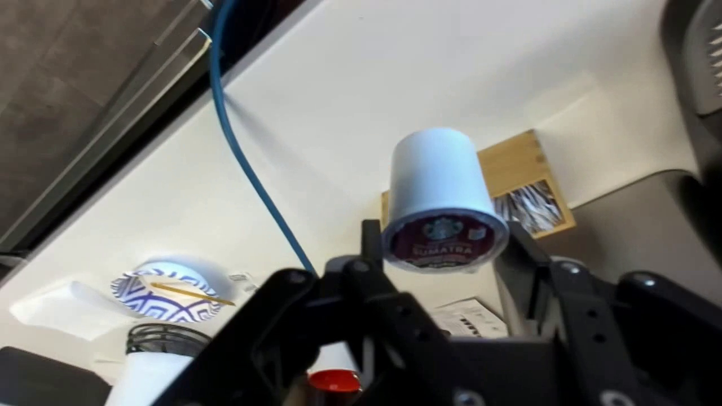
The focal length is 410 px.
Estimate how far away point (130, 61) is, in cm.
127.7
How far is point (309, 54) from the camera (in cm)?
35.5
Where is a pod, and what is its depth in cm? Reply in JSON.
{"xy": [440, 175], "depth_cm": 15.7}
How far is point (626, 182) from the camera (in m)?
0.460
